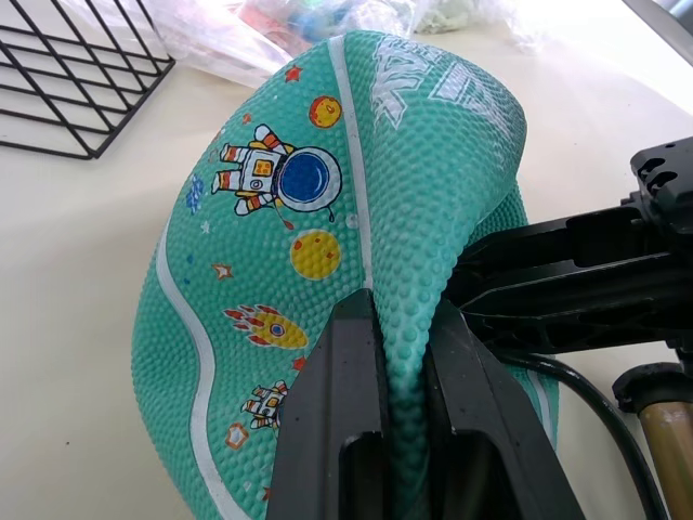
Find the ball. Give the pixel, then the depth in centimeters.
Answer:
(324,218), 11.2 centimeters

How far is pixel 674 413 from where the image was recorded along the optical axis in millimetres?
201

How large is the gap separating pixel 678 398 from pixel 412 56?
0.21 m

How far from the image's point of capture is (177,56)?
13.56 inches

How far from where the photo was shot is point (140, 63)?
13.64 inches

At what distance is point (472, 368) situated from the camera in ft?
0.21

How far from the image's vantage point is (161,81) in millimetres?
339

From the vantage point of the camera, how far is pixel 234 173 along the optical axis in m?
0.12

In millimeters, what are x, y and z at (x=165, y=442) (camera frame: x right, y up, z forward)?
(-50, -49, 115)

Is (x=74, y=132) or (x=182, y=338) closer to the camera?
(x=182, y=338)

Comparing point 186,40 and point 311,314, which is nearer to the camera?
point 311,314

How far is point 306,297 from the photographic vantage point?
0.11 meters

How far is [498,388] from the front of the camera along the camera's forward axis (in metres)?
0.06

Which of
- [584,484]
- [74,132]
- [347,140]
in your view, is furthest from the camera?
[74,132]

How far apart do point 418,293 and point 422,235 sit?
1.1cm

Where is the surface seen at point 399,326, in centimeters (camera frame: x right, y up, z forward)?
(0.8, -1.0, 6.8)

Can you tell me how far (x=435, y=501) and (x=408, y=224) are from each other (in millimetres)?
44

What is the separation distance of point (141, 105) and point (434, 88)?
29.5 cm
